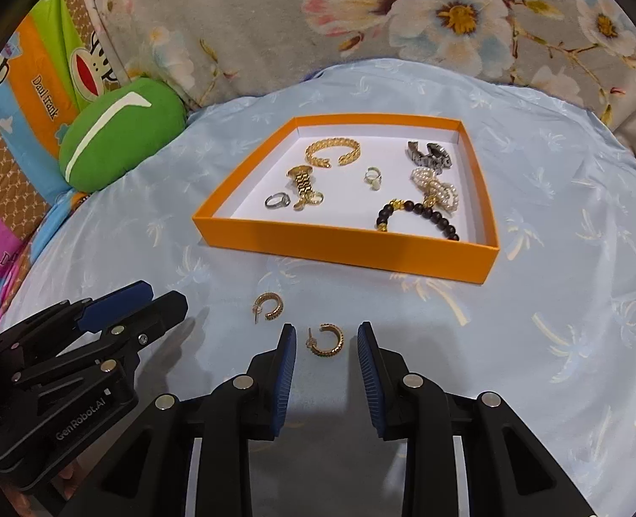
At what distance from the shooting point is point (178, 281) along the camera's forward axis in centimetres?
18.4

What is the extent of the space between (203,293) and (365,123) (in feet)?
0.827

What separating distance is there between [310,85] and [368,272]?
1.355 ft

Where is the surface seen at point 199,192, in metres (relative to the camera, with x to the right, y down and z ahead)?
(-0.137, -0.077, 0.276)

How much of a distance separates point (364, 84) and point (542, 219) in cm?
32.6

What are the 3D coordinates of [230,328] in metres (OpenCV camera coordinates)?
(-0.053, 0.042, 0.148)

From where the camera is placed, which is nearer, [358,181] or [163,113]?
[358,181]

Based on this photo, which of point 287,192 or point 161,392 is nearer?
point 161,392

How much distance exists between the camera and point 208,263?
0.191 meters

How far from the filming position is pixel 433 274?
0.470ft

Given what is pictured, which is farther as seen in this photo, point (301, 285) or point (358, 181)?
point (358, 181)

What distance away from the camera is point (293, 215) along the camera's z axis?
21.1 cm

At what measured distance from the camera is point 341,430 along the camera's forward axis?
10.0 centimetres

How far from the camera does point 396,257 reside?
0.470ft

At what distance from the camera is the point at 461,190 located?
197 millimetres

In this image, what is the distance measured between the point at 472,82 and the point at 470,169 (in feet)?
0.821

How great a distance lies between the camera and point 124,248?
23.6 centimetres

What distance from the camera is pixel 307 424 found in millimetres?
104

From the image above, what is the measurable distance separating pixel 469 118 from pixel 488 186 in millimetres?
142

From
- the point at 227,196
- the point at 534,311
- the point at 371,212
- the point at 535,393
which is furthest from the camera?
the point at 227,196

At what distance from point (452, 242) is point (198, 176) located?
305mm

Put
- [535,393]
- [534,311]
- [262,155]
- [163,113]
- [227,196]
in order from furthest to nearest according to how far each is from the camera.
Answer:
[163,113] → [262,155] → [227,196] → [534,311] → [535,393]

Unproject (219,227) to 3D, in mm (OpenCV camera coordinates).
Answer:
(-70, -23, 179)
